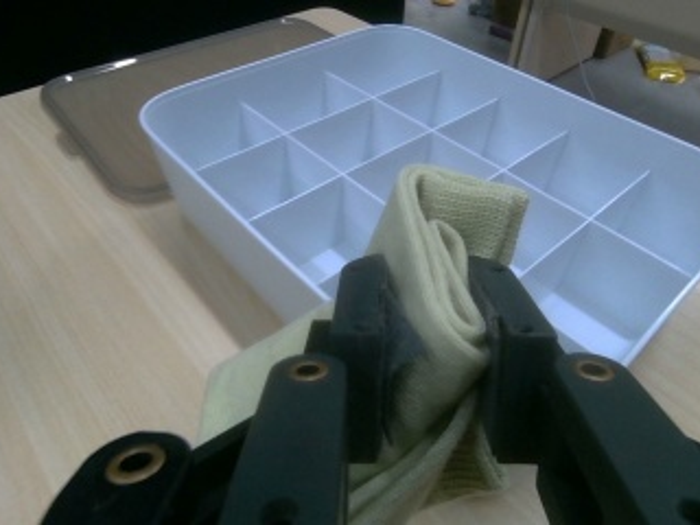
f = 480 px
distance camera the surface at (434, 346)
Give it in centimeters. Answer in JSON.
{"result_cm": 7.9}
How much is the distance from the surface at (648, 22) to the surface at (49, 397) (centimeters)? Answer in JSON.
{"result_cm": 146.5}
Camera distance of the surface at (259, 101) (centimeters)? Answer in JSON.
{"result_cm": 36.3}
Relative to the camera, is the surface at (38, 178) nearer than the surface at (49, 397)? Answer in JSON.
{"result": false}
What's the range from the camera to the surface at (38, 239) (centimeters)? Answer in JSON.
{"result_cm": 34.0}
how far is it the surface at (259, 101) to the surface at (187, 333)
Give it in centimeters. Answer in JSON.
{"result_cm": 18.3}
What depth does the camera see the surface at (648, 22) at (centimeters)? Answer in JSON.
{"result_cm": 116.6}
